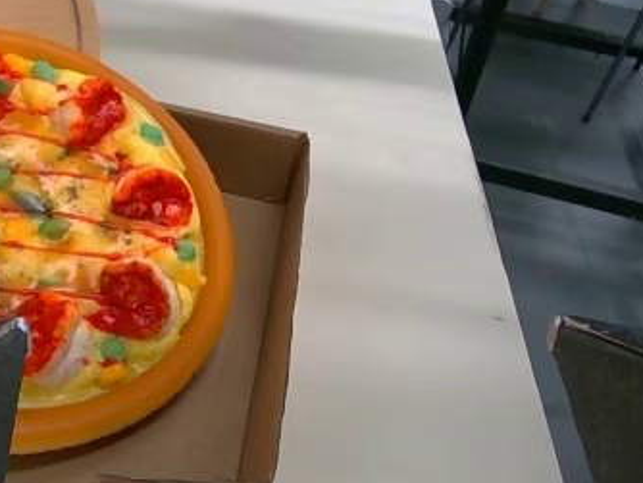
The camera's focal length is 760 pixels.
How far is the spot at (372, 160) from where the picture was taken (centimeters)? Approx. 44.0 centimeters.
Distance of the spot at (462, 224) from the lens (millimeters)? Approx. 409 millimeters.
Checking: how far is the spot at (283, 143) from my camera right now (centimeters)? Approx. 35.9 centimeters.
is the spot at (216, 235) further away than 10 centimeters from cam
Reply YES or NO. YES.
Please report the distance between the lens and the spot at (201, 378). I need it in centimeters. Approx. 28.9 centimeters.
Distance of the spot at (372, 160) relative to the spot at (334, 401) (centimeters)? Approx. 17.9 centimeters.
